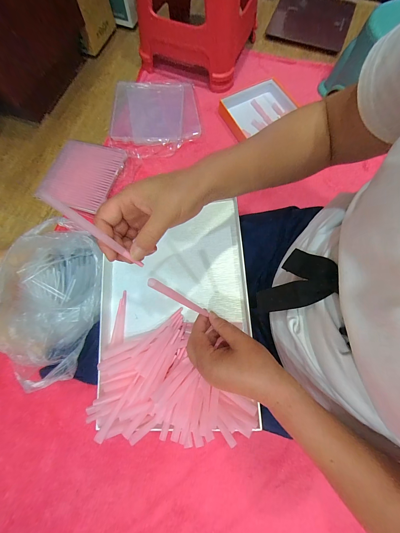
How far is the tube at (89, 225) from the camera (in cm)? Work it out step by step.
Endpoints: (39, 192), (142, 266)
True size ~ 12.3 cm
Size in pixels = sqrt((142 - 39)**2 + (266 - 192)**2) = 127 px
Focal length ~ 230 px
Distance from the camera = focal length * true size / size in pixels = 230 * 12.3 / 127 = 22.3 cm
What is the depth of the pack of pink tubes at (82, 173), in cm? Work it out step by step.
Endpoints: (100, 145), (67, 206)
True size ~ 19.7 cm
Size in pixels = sqrt((100 - 67)**2 + (206 - 145)**2) = 69 px
Distance from the camera = focal length * true size / size in pixels = 230 * 19.7 / 69 = 65.7 cm
